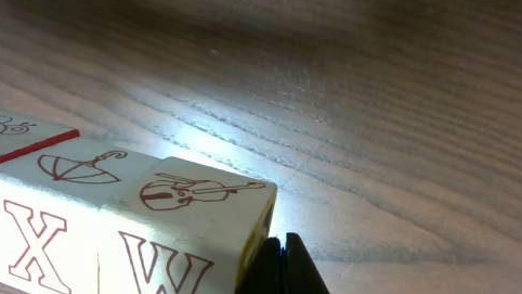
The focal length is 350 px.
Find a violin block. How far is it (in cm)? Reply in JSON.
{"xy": [184, 225], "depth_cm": 8.0}
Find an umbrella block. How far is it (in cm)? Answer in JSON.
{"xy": [50, 189], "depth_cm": 8.5}
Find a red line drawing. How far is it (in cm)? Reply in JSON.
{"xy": [78, 171], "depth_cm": 9.5}
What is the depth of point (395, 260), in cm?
18.2
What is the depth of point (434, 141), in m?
0.17
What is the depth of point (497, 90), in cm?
15.7
